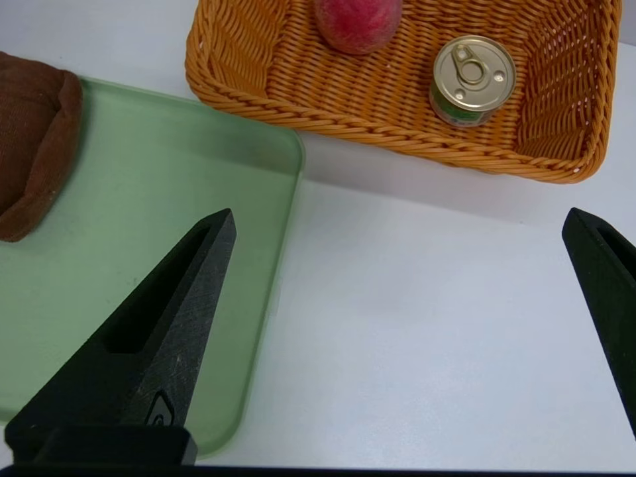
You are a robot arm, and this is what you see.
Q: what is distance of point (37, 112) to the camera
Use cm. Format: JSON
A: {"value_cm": 32.5}
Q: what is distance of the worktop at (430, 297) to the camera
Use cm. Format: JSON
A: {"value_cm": 34.8}
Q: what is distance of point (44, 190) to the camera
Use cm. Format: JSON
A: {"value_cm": 32.2}
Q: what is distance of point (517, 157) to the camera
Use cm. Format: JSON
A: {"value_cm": 27.7}
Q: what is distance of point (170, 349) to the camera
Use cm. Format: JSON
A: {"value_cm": 8.1}
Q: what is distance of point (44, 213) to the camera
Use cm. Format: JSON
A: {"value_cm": 34.0}
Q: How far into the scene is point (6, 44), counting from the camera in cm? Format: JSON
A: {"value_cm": 39.2}
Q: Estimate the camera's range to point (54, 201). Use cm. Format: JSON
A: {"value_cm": 36.2}
